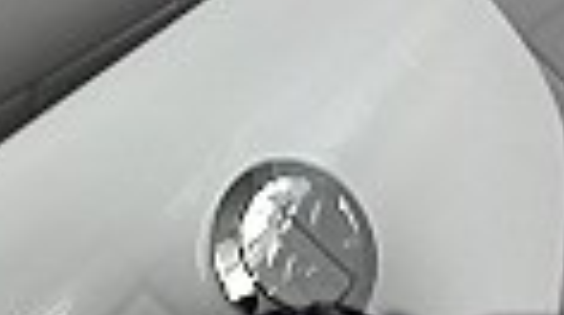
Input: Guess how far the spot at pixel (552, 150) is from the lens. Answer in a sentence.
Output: The spot at pixel (552, 150) is at a depth of 23.8 centimetres.
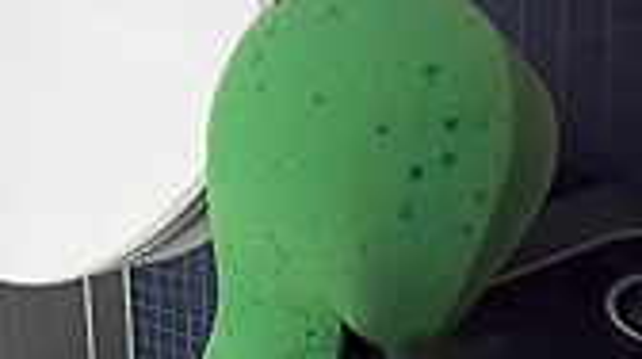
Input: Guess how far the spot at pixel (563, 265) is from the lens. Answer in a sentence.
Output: The spot at pixel (563, 265) is at a depth of 29.0 centimetres.
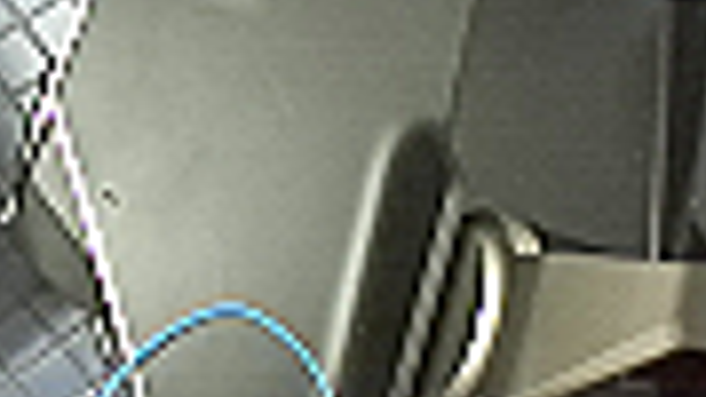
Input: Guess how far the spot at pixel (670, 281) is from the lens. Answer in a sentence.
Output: The spot at pixel (670, 281) is at a depth of 27.9 centimetres.
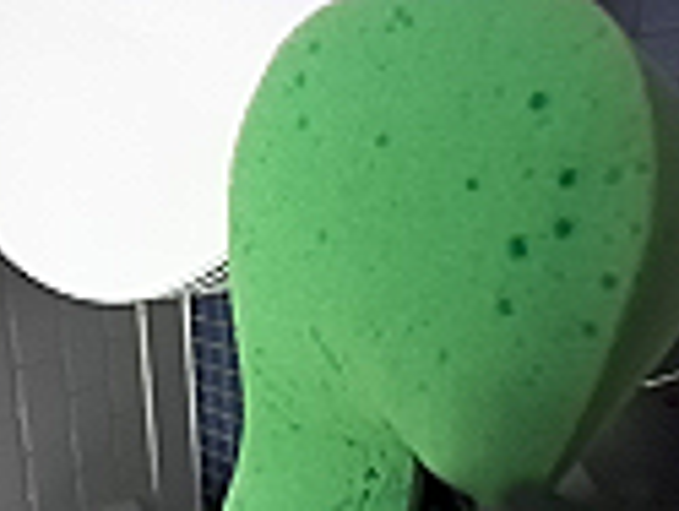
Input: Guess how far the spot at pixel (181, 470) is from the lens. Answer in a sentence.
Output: The spot at pixel (181, 470) is at a depth of 106.2 centimetres.
